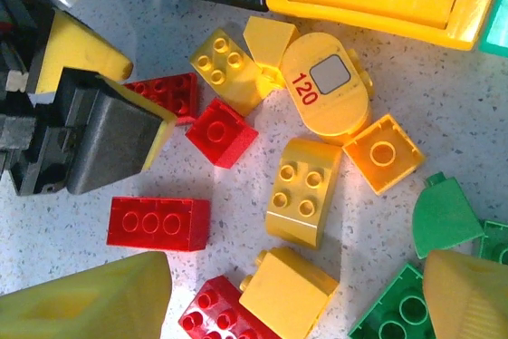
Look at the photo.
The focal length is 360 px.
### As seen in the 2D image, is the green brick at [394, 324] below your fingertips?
Yes.

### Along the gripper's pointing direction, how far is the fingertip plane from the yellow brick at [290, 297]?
About 5.6 centimetres.

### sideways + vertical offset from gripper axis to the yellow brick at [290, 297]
0.2 centimetres left; 7.9 centimetres down.

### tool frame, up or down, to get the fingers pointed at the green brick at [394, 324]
Down.

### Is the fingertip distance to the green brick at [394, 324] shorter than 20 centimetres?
Yes.

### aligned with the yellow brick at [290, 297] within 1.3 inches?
No.

